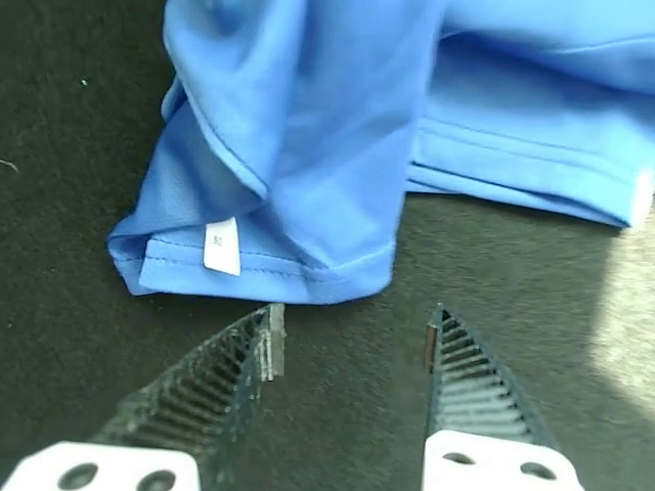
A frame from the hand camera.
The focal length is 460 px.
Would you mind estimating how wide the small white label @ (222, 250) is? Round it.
1 centimeter
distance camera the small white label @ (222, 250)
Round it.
15 centimeters
